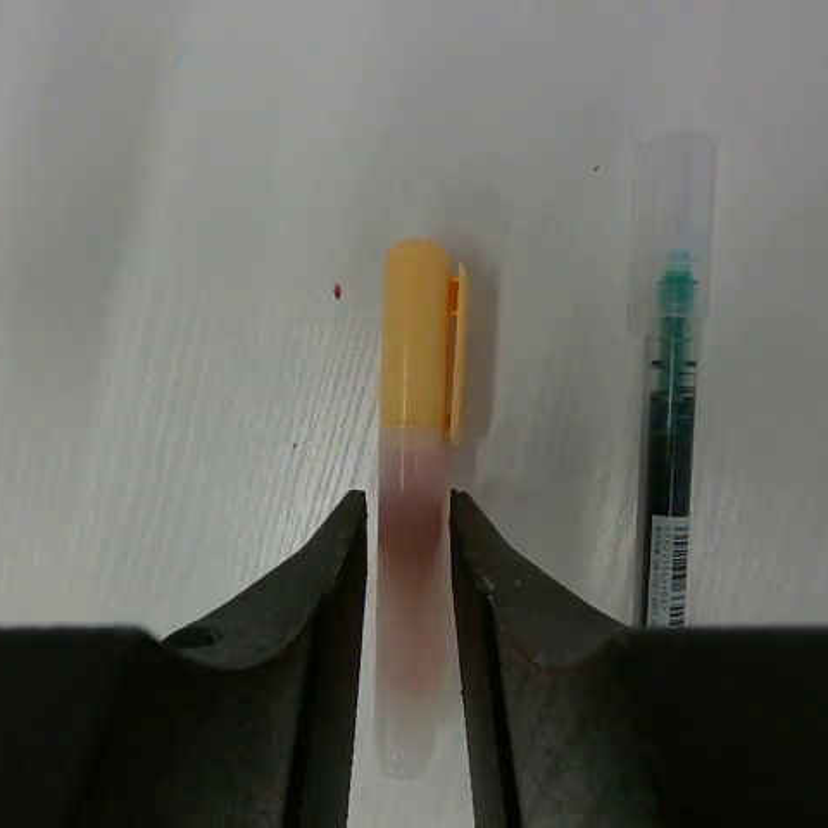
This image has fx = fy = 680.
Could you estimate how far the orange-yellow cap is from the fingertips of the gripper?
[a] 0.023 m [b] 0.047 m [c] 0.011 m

b

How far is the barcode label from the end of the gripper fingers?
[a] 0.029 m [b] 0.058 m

b

